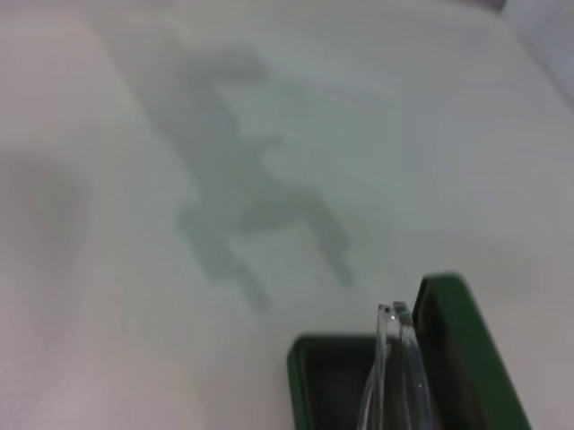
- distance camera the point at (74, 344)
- about 0.248 metres
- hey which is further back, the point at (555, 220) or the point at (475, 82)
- the point at (475, 82)
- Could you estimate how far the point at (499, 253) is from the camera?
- about 0.381 metres
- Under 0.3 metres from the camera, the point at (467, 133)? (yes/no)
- no
